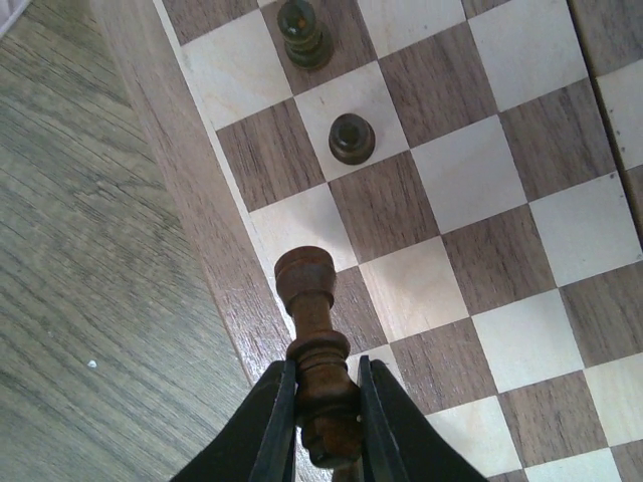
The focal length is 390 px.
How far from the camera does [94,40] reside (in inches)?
6.33

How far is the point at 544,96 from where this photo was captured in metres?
0.123

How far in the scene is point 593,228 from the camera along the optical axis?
0.127 m

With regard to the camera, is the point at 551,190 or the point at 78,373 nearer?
the point at 551,190

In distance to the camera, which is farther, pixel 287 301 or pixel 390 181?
pixel 390 181

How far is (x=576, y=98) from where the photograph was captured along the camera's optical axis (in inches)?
4.79

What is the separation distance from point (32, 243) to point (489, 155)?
0.195 metres

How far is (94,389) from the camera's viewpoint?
18.5cm

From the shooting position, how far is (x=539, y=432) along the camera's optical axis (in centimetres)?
13.9

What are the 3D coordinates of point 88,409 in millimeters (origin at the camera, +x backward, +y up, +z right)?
(-187, -81, -111)

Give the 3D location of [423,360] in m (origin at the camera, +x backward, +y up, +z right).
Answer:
(-0.140, -0.043, 0.037)

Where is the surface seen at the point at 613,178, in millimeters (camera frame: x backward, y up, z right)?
(-124, 20, 94)

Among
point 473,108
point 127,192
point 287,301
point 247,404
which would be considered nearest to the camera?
point 247,404

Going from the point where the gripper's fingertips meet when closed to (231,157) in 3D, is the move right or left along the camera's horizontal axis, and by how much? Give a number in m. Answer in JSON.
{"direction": "left", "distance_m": 0.032}

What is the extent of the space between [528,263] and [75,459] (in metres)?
0.225

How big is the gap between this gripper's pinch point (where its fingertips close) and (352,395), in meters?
0.014

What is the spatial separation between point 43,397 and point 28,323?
1.47 inches

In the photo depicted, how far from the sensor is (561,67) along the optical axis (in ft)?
0.397

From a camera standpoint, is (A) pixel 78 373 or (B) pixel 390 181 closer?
(B) pixel 390 181

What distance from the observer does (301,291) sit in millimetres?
103

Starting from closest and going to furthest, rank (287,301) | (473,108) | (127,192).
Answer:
(287,301) < (473,108) < (127,192)

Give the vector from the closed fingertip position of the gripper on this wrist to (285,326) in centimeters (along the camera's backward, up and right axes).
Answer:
(-4.9, 0.3, -1.4)

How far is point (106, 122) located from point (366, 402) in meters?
0.157

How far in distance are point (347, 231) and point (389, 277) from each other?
2.2 centimetres

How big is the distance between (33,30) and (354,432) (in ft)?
0.649

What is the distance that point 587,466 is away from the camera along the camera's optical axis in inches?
5.47

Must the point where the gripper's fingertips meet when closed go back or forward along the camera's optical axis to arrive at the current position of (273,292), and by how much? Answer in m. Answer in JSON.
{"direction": "forward", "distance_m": 0.047}
